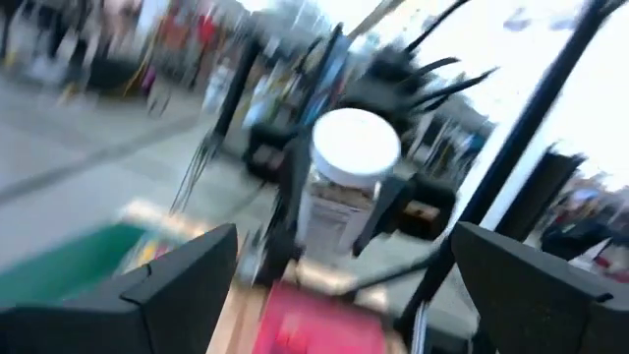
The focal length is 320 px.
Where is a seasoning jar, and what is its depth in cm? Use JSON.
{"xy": [355, 147], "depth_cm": 16.5}
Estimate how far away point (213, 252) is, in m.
0.088
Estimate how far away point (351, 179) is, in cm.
16.3
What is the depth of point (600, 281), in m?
0.066
